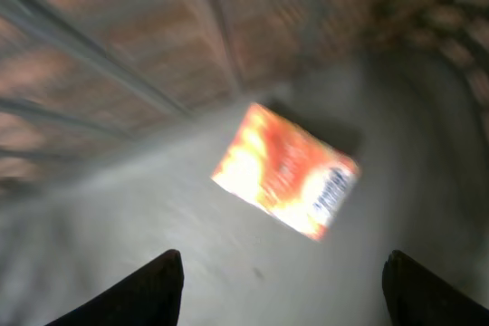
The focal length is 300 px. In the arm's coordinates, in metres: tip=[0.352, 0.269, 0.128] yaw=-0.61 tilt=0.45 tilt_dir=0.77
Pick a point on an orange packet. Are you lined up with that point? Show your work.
Orange packet: pixel (282, 170)
Where the gripper would land: (266, 215)
Gap right in the picture ≈ 0.009 m
Gap up in the picture ≈ 0.029 m
Picture right, in the arm's axes = (cos(yaw), sin(yaw)) = (cos(-0.61), sin(-0.61)) = (0.820, -0.573)
Picture up, in the arm's axes = (-sin(yaw), cos(yaw)) = (0.573, 0.820)
Move = gap right × picture right + gap up × picture up = 0.009 × (0.820, -0.573) + 0.029 × (0.573, 0.820) = (0.024, 0.019) m
Target = tip + move = (0.352, 0.269) + (0.024, 0.019) = (0.376, 0.288) m
Length of the move = √(0.024² + 0.019²) = 0.031 m
Lined up (within 0.02 m)? 0.031 ≥ 0.02, so no
